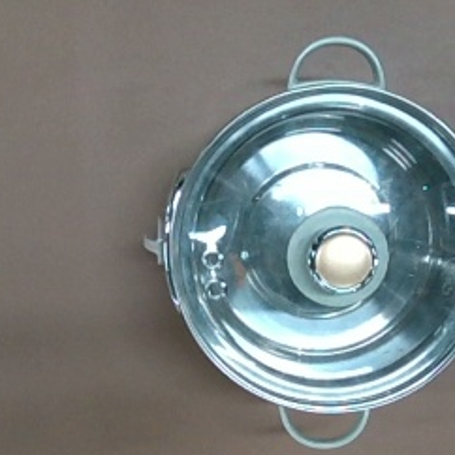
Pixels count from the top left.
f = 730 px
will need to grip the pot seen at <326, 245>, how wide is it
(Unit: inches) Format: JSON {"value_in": 9.5}
